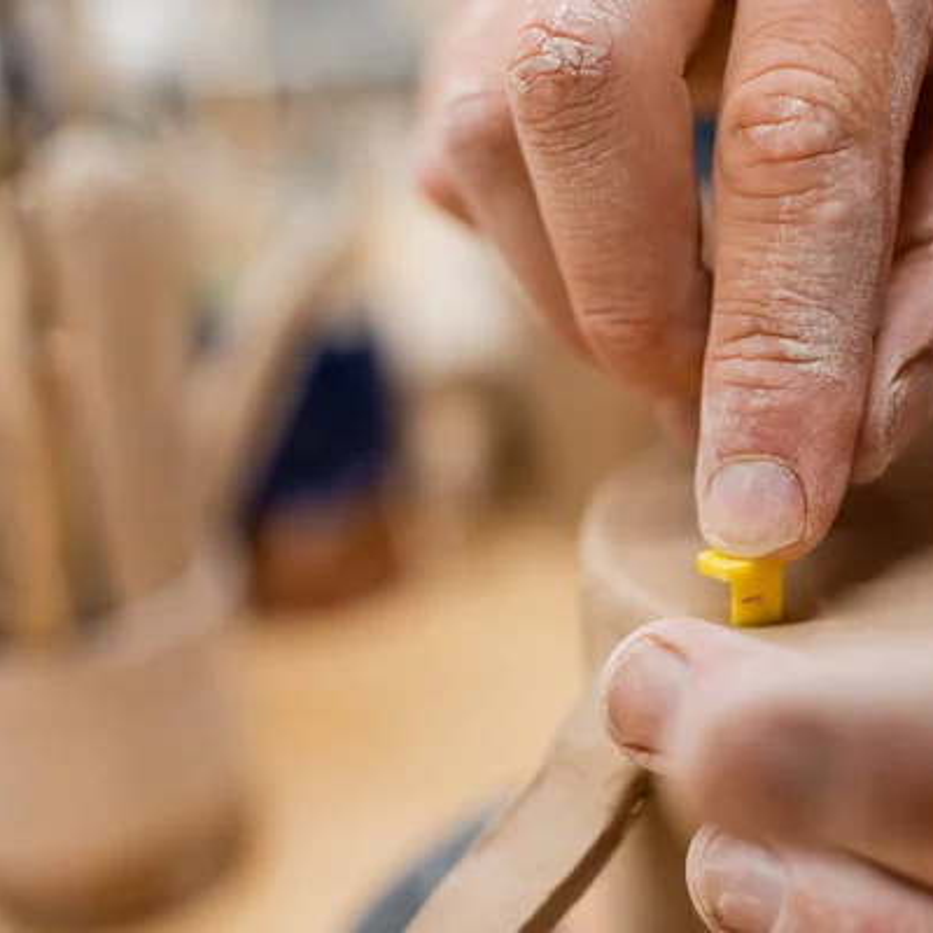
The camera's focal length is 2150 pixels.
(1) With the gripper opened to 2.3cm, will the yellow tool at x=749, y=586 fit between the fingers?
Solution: Yes
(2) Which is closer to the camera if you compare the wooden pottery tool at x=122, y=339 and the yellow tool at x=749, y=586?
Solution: The yellow tool
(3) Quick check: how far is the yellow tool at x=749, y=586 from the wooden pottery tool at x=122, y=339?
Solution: 20.8cm
